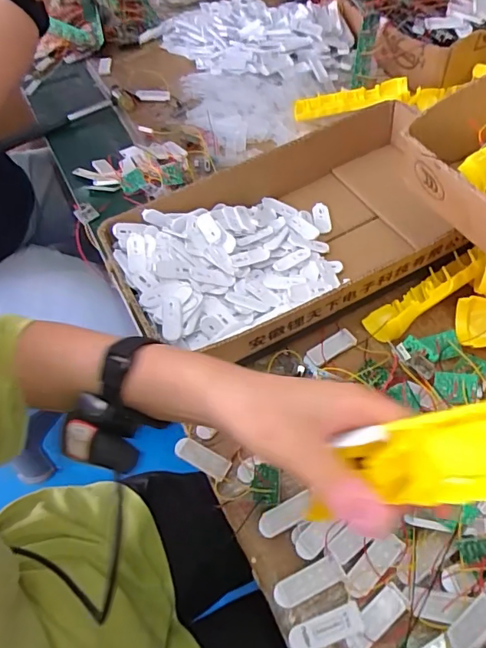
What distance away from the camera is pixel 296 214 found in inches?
23.82

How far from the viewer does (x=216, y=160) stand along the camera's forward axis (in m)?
0.706

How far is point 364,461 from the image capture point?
246mm

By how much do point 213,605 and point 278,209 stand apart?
51.5 centimetres

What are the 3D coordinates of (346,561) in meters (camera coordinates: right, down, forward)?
(0.084, 0.192, 0.388)

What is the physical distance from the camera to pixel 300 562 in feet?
1.300

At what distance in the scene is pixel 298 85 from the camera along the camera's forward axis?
0.783 m

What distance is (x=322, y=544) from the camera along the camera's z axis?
0.392 meters

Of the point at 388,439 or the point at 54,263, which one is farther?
the point at 54,263

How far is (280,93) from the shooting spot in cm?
78.1

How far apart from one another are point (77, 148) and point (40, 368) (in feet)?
1.886

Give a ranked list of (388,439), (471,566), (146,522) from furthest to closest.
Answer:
(146,522) > (471,566) > (388,439)

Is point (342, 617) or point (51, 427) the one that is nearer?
point (342, 617)

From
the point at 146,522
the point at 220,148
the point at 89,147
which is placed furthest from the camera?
the point at 89,147

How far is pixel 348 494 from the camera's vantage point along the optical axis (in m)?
0.225

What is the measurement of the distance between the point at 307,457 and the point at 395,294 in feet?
1.102

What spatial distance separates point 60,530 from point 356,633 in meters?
0.330

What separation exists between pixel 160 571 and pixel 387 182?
21.82 inches

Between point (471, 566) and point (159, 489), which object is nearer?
point (471, 566)

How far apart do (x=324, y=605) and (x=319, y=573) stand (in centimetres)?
2.3

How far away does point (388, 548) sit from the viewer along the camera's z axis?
38.6cm

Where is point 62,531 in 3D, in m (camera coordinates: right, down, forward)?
(-0.198, 0.227, 0.525)

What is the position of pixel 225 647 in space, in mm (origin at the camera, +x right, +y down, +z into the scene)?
(-21, 389, 576)
